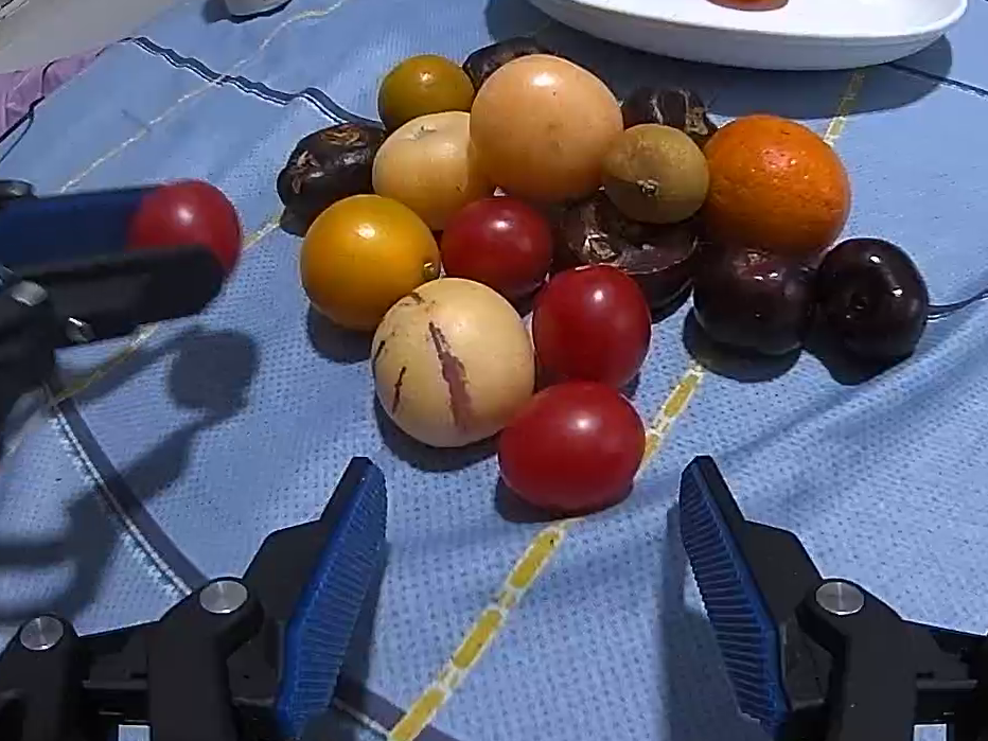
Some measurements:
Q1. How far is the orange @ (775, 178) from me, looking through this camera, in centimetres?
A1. 16.0

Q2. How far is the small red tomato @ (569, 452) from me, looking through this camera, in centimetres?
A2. 12.9

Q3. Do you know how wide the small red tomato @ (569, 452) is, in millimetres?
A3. 30

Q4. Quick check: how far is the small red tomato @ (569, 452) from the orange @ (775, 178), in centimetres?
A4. 9.0

